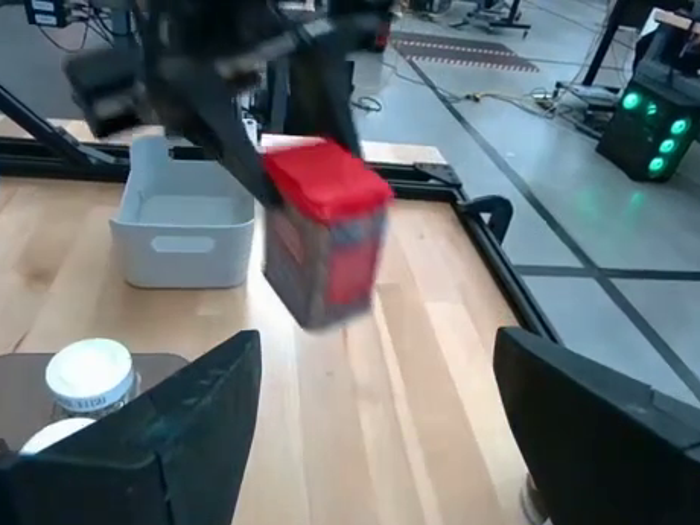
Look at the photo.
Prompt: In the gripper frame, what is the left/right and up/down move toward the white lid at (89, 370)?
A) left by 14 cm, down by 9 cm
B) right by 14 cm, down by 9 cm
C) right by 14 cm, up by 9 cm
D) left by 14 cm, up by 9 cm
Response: A) left by 14 cm, down by 9 cm

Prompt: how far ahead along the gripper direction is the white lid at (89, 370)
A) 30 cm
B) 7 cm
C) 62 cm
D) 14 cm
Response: D) 14 cm

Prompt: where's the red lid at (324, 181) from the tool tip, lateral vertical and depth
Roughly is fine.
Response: Left by 1 cm, up by 1 cm, forward by 14 cm.

